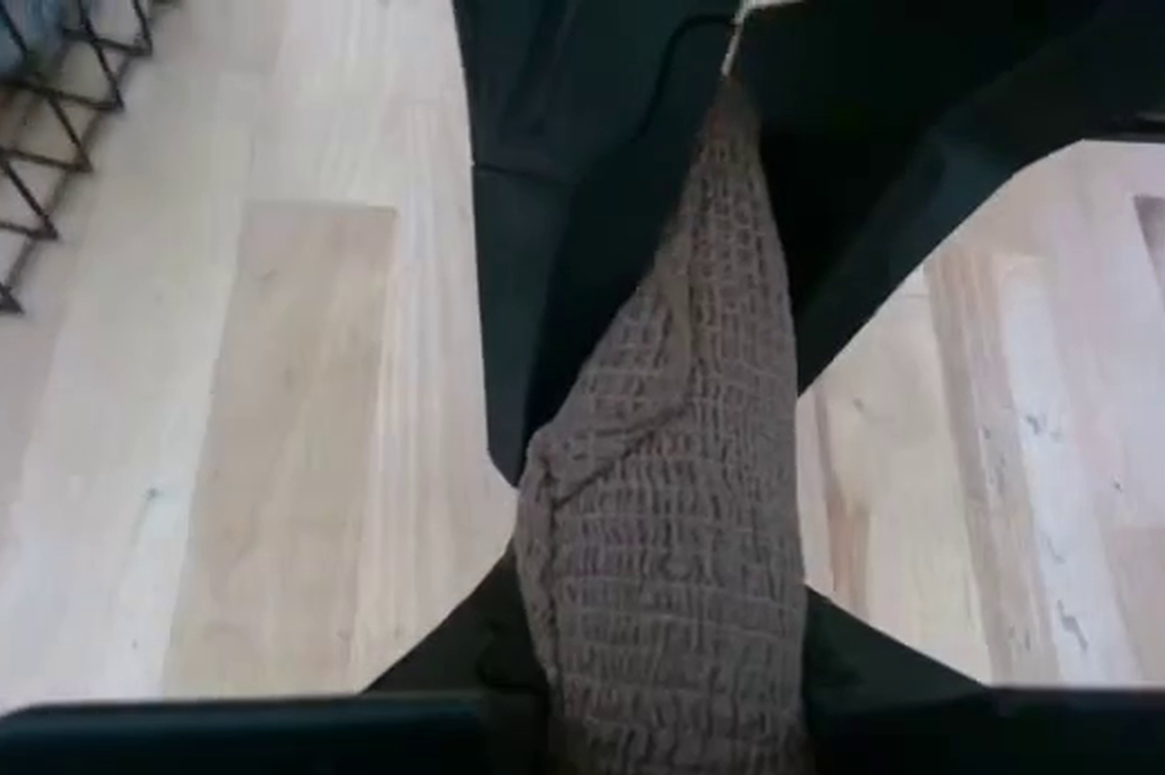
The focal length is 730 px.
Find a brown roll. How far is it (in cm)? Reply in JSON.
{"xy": [657, 587], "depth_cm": 6.5}
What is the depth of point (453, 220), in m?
0.236
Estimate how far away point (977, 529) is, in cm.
22.3
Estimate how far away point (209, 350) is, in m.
0.211
